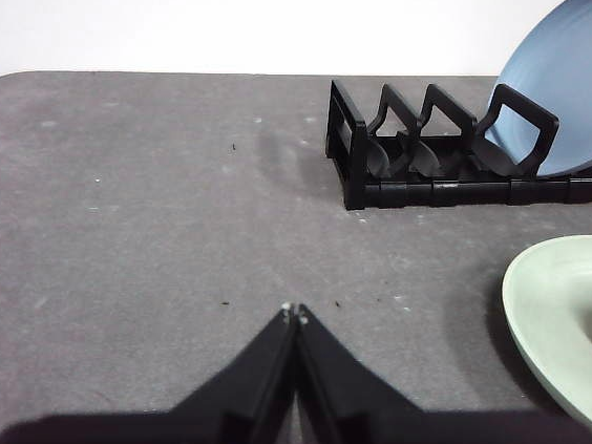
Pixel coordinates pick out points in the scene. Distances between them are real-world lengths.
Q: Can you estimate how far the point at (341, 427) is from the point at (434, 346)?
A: about 23.0 centimeters
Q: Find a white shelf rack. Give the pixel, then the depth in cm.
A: white shelf rack not found
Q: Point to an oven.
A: can't see any oven
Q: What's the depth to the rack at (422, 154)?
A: about 45.4 centimeters
